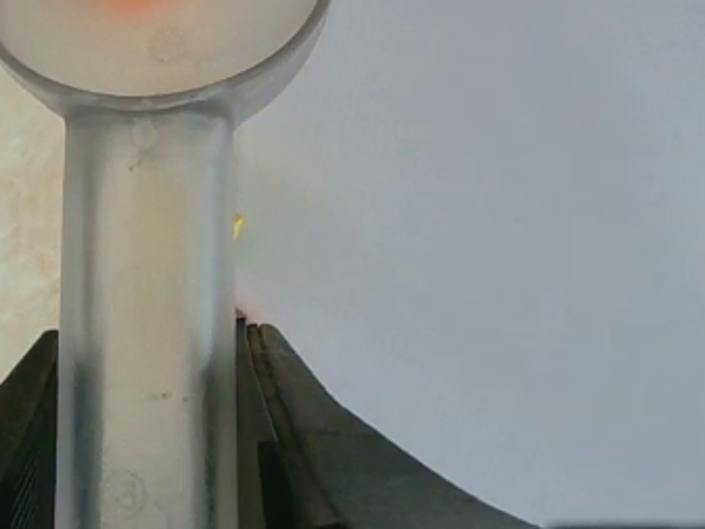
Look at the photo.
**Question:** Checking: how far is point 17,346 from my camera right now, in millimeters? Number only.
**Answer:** 470

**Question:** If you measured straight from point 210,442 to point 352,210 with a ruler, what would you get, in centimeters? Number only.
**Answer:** 48.8

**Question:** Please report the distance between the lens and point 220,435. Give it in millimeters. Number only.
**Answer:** 117

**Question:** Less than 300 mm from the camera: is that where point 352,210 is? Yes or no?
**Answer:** No

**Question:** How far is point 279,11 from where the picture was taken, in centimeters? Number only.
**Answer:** 12.3

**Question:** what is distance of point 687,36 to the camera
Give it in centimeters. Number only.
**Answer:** 40.9

